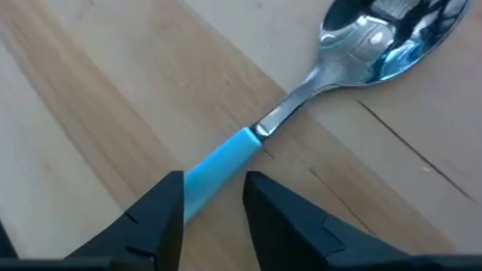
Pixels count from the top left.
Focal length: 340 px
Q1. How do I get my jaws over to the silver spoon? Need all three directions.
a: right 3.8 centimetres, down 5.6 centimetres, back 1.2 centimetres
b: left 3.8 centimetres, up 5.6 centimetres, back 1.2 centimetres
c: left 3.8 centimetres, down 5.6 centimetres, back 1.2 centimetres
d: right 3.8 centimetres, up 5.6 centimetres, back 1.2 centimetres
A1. d

